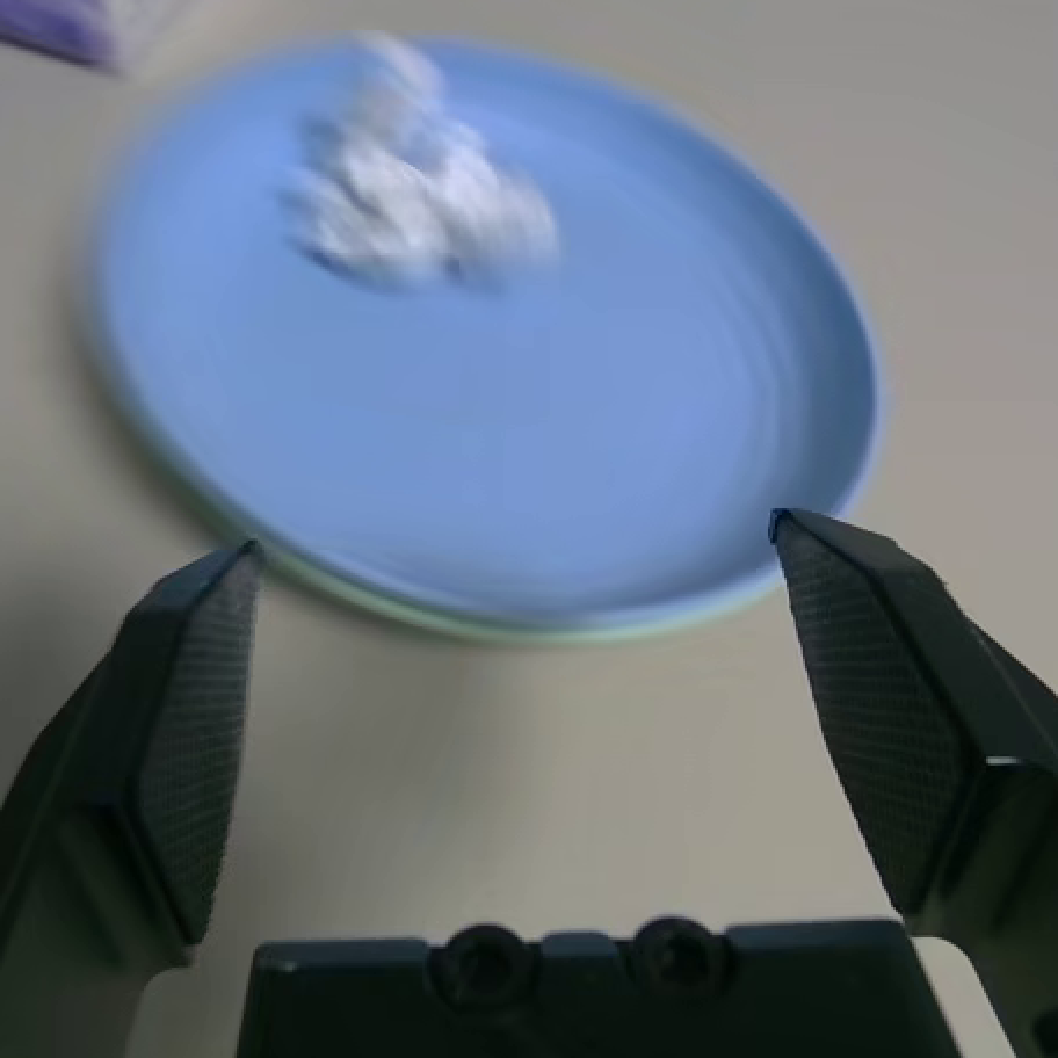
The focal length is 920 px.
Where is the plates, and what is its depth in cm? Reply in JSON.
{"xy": [646, 421], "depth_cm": 24.7}
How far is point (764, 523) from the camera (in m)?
0.23
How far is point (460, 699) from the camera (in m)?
0.20
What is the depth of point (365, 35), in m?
0.33
